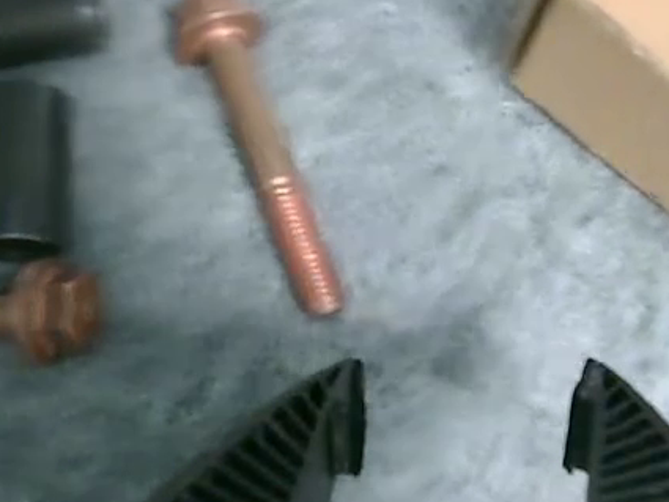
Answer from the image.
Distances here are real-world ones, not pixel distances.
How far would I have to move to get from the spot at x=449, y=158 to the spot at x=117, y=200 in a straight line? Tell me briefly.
About 72 mm.
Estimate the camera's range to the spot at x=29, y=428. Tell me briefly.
It's 143 mm away.
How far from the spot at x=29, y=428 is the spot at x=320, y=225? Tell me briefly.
That's roughly 68 mm.
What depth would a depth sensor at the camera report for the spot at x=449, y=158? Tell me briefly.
The camera is 158 mm from the spot at x=449, y=158.
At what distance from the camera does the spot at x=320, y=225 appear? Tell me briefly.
It's 154 mm away.
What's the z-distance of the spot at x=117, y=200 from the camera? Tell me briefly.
The depth is 156 mm.
